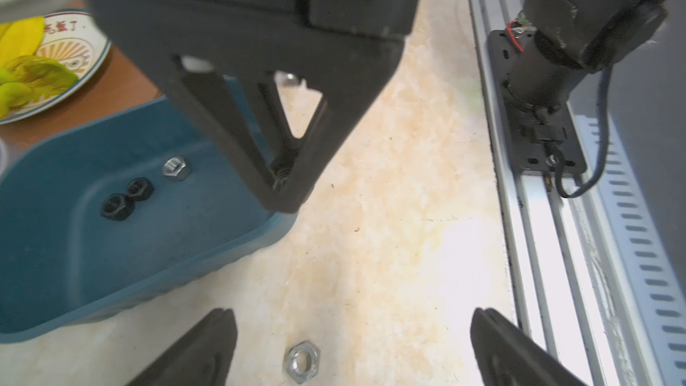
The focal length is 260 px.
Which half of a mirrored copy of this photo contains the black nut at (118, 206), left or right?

right

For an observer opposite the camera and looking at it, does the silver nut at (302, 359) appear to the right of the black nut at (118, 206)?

no

